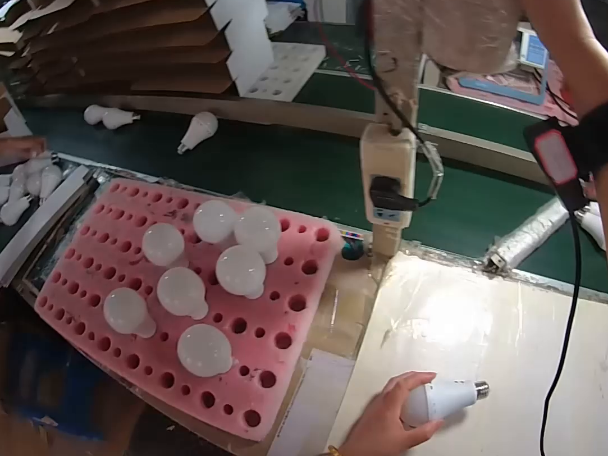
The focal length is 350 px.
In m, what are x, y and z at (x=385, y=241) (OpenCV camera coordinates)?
(0.123, 0.021, 0.512)

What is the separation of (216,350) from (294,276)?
0.178 m

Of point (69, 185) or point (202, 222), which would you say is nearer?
point (202, 222)

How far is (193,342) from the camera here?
15.41 inches

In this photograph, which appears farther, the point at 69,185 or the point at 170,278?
the point at 69,185

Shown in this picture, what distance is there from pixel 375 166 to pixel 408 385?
25.8 centimetres

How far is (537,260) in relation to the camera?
524mm

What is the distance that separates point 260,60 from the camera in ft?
2.834

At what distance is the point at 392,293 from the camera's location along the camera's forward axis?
1.690 feet

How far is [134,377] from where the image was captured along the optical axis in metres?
0.451

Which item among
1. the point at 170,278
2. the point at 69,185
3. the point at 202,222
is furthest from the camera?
the point at 69,185

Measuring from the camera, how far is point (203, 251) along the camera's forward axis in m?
0.562

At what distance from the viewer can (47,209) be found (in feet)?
2.394

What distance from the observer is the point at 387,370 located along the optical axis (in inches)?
17.75

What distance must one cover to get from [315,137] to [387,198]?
0.605 m

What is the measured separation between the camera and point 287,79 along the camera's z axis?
0.868 meters

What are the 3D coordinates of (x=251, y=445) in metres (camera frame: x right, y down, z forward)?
(-0.075, 0.306, 0.412)

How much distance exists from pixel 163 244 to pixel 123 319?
12.9 centimetres

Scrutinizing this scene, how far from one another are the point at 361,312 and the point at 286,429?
20.9 cm

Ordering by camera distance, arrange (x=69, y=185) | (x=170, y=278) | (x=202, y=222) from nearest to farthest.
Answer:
(x=170, y=278)
(x=202, y=222)
(x=69, y=185)

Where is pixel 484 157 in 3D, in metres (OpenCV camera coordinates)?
(0.363, -0.141, 0.617)

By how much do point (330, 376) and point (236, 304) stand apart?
176mm
